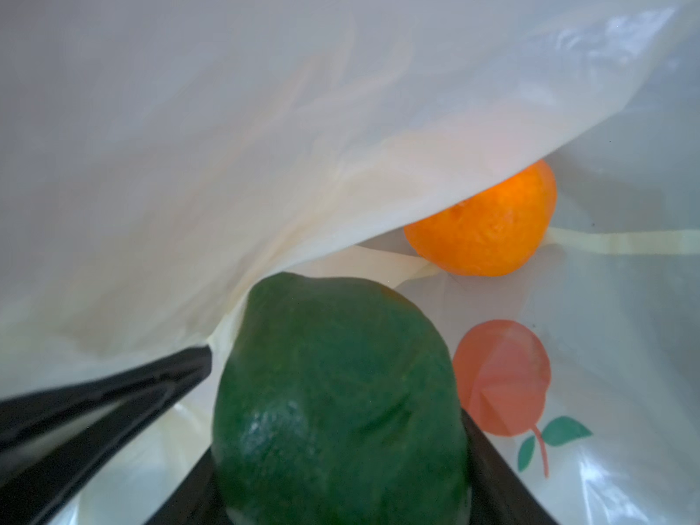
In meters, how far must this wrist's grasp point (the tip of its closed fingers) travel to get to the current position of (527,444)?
0.106

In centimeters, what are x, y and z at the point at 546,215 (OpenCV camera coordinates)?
(8.1, -1.8, 11.9)

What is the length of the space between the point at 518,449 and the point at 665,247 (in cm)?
10.9

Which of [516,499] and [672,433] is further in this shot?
[672,433]

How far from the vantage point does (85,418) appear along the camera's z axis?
8.8 cm

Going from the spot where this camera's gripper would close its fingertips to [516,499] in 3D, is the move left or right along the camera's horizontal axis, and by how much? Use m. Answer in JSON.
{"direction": "right", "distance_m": 0.033}

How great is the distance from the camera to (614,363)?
12.9 centimetres

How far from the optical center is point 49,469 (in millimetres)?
84

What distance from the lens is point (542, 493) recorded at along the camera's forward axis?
5.62 inches

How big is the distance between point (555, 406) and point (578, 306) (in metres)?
0.047

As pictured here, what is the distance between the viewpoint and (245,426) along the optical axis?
0.064 m

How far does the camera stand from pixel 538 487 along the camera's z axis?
0.470 feet

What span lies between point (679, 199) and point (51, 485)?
0.766 feet

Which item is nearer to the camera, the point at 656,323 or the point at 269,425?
the point at 269,425

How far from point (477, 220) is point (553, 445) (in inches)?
4.37

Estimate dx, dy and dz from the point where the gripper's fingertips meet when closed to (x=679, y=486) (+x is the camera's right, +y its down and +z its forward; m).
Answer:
(0.134, 0.038, 0.024)

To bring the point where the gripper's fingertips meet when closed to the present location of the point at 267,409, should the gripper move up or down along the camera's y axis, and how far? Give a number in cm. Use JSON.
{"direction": "up", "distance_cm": 2.0}

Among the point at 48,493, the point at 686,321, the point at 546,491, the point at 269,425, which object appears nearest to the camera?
the point at 269,425

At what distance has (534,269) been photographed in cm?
14.1

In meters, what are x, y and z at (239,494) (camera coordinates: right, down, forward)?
(-0.023, 0.045, 0.063)

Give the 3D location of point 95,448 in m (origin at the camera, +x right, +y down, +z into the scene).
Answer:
(-0.074, 0.051, 0.089)

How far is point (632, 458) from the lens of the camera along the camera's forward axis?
126 millimetres

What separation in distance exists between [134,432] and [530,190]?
160 millimetres

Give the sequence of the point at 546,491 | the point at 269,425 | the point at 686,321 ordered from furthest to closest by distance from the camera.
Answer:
the point at 546,491, the point at 686,321, the point at 269,425

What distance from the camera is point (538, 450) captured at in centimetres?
14.3

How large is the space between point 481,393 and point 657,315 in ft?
0.268
